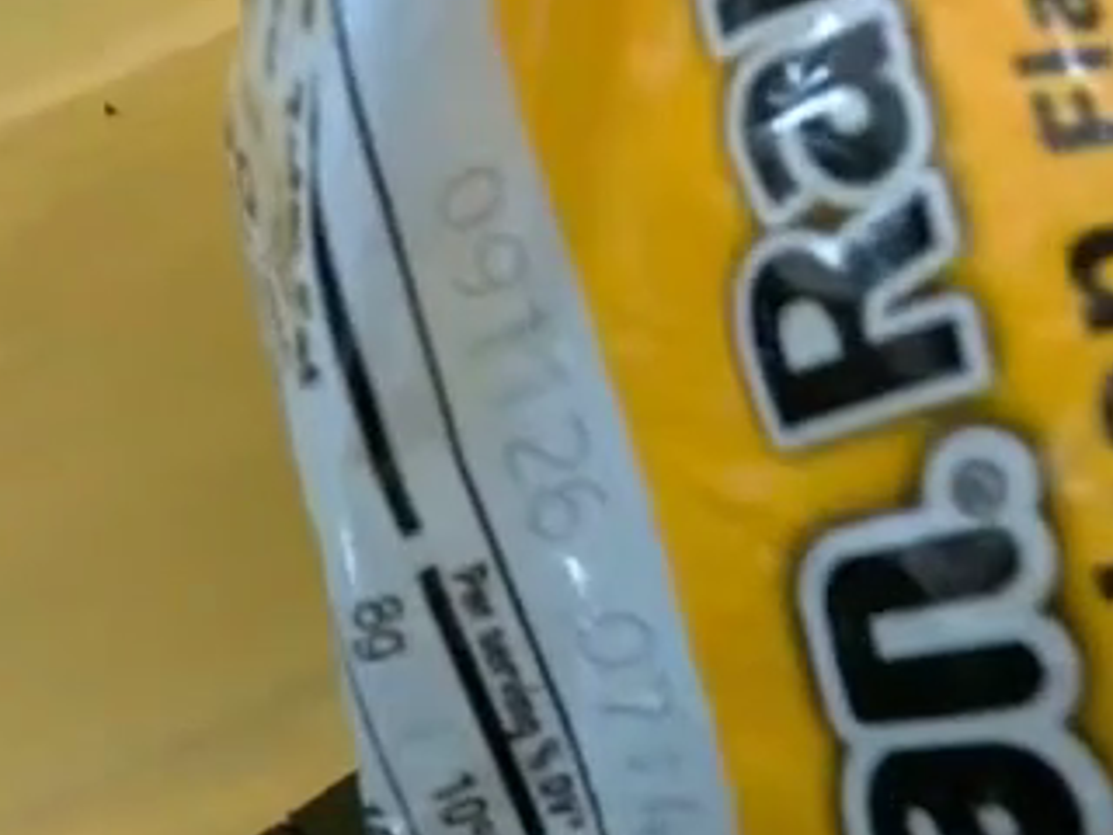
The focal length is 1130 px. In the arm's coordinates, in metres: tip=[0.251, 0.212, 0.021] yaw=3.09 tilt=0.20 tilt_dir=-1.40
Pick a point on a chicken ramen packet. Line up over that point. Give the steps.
Chicken ramen packet: pixel (888, 516)
Spot straight below the gripper: (774, 722)
Gap right in the image ≈ 0.003 m
Gap up in the image ≈ 0.028 m
Image right, in the arm's axes = (cos(yaw), sin(yaw)) = (cos(3.09), sin(3.09)) = (-0.999, 0.052)
Image up, in the arm's axes = (-sin(yaw), cos(yaw)) = (-0.052, -0.999)
Move = gap right · image right + gap up · image up = 0.003 · (-0.999, 0.052) + 0.028 · (-0.052, -0.999) = (-0.004, -0.028) m
New position = tip + move = (0.251, 0.212) + (-0.004, -0.028) = (0.247, 0.184) m
Distance to move = √((-0.004)² + (-0.028)²) = 0.028 m
Already lined up (within 0.02 m)? 0.028 ≥ 0.02, so no
